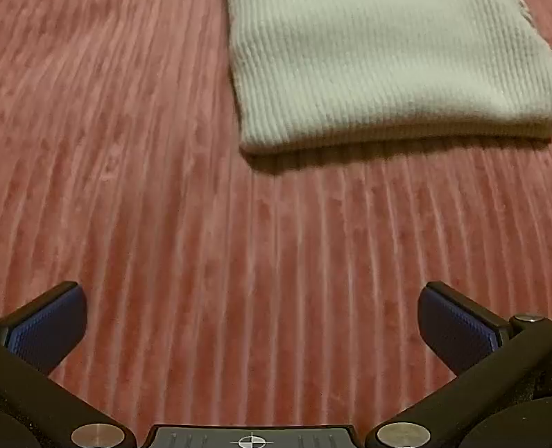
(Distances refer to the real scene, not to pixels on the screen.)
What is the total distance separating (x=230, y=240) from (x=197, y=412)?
0.09m

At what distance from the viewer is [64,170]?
0.27 meters

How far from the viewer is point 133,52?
30.9 cm

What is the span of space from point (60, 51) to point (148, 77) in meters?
0.08

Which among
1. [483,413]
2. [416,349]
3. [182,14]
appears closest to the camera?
[483,413]

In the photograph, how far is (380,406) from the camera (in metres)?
0.23

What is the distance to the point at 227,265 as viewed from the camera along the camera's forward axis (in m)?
0.26

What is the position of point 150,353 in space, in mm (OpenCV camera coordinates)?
(-58, 62, 235)

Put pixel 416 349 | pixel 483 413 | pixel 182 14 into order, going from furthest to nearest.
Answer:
1. pixel 182 14
2. pixel 416 349
3. pixel 483 413

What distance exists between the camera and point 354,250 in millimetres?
261

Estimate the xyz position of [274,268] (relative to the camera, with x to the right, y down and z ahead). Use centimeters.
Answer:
(0.0, 2.2, 25.6)

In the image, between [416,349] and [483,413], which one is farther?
[416,349]

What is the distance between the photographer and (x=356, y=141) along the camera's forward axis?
0.28 meters

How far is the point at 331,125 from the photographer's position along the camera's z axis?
0.26 meters

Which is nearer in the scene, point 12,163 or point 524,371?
point 524,371

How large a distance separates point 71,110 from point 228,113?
97mm

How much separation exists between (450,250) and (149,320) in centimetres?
15.5

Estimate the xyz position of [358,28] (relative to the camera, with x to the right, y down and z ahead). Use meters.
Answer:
(0.047, -0.106, 0.269)

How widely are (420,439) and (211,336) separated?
0.18m

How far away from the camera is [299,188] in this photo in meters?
0.27

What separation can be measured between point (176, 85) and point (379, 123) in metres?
0.12

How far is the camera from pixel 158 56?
0.31 metres

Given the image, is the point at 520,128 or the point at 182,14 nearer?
the point at 520,128
